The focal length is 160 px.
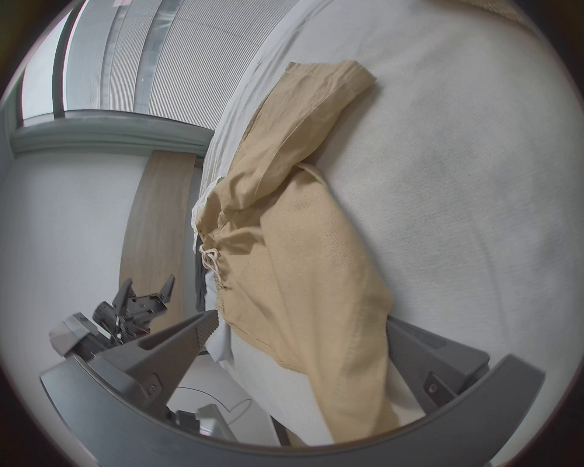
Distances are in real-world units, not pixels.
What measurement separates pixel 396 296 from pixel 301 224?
0.085 meters

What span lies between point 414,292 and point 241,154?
39.3 cm

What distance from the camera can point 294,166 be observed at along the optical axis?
0.140 metres

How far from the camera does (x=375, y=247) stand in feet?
0.332

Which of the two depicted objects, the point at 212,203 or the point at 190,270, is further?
the point at 190,270

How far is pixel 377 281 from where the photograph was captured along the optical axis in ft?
0.272

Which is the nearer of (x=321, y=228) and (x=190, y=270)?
(x=321, y=228)

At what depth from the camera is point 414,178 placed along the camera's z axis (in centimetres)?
7.9

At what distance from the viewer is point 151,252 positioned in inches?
29.39

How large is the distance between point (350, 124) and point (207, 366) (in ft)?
4.083

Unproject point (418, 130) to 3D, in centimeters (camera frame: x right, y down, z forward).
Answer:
(8.1, -6.7, 7.3)

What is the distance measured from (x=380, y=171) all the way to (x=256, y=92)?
0.421m

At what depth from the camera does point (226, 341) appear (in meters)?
0.336

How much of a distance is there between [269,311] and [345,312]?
4.28 inches

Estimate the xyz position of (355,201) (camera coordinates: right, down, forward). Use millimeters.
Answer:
(49, -26, 115)

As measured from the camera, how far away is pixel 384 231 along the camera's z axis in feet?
0.314

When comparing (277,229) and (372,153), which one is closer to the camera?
(372,153)

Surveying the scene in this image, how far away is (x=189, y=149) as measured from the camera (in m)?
1.080

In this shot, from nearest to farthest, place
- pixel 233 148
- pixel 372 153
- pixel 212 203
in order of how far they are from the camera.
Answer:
1. pixel 372 153
2. pixel 212 203
3. pixel 233 148

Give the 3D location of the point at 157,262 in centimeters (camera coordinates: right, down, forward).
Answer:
(-79.0, 16.4, 74.6)

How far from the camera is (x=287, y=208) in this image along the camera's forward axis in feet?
0.459

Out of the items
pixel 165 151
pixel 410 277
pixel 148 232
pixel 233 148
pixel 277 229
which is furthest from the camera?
pixel 165 151

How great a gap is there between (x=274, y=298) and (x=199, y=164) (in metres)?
1.486
